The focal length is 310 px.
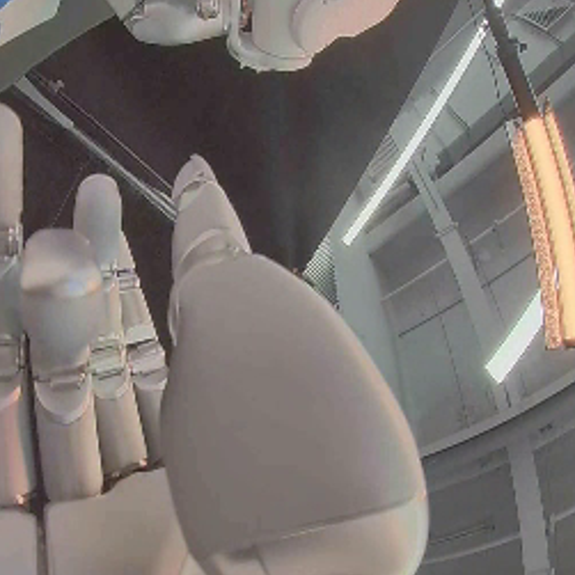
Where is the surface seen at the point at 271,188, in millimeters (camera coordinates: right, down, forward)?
(-61, -333, 1289)

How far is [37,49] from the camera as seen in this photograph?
0.254 meters

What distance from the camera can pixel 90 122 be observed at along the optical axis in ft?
2.664

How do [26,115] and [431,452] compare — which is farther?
[431,452]

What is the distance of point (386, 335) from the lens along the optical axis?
8.974ft

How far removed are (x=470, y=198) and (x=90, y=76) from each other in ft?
10.493

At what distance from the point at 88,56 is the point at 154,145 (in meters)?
0.353

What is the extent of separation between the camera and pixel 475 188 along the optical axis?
111.47 inches

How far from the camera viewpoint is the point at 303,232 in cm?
145.8

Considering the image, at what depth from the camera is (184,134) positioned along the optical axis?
1.030 m

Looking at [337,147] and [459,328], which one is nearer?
[337,147]

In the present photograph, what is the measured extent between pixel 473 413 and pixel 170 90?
2.671 metres

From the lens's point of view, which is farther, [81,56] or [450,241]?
[450,241]

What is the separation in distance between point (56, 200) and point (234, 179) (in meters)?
0.705

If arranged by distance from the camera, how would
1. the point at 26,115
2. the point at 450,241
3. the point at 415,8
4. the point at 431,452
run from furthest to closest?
the point at 450,241 > the point at 431,452 > the point at 415,8 > the point at 26,115

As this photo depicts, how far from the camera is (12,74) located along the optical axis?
22.5 centimetres

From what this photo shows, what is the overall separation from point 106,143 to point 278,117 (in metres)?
0.656

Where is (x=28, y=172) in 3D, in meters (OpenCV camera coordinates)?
(-0.642, -0.241, 0.572)

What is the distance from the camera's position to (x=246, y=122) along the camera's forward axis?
1.116 m

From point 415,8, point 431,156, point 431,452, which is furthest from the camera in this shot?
point 431,156

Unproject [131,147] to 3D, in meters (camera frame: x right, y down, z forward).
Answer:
(-0.536, -0.405, 0.952)

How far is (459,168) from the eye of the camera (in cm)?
285.7

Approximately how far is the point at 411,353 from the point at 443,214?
981mm
